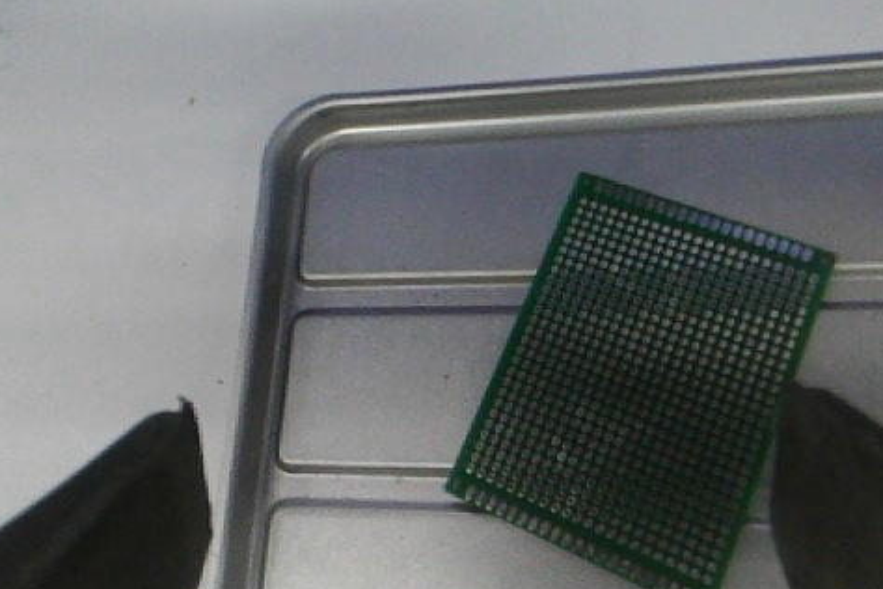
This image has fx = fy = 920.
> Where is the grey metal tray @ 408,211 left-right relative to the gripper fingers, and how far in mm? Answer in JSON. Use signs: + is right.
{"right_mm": -20}
